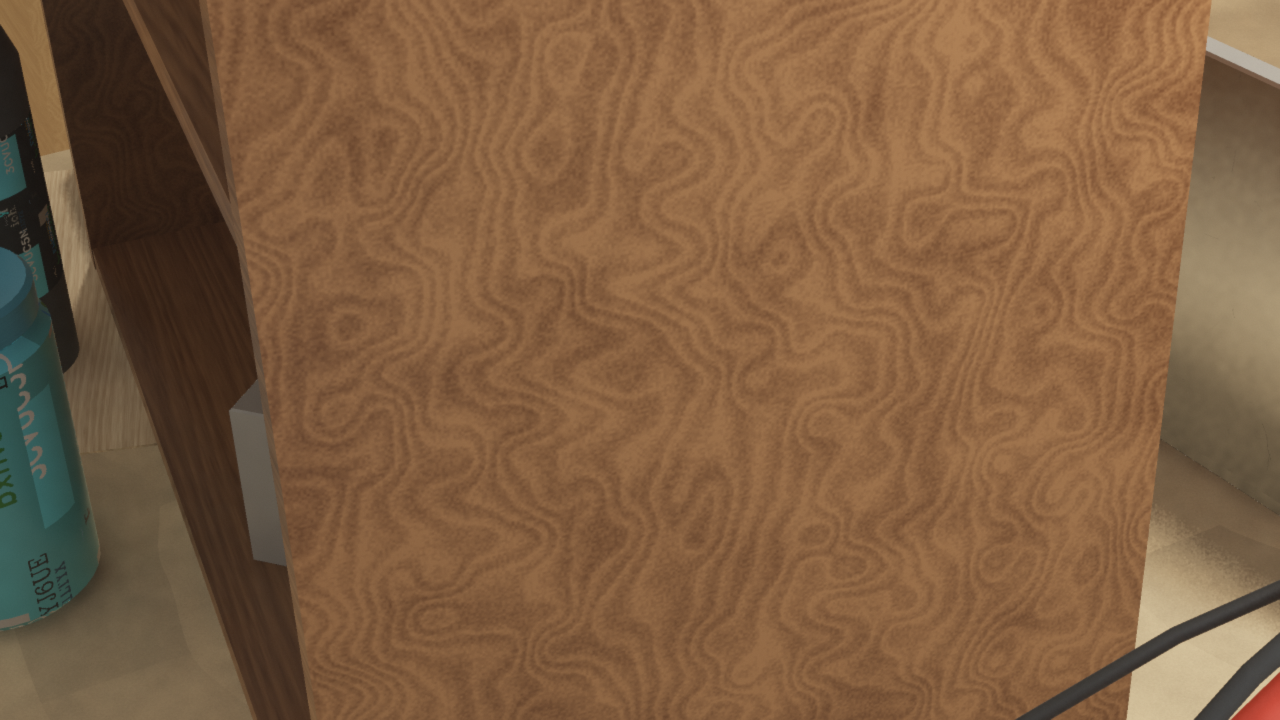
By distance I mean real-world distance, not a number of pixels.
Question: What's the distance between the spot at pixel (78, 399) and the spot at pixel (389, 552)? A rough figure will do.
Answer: 42 centimetres

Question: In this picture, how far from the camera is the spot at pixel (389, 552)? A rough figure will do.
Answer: 53 centimetres

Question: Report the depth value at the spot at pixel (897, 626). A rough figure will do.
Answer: 61 centimetres

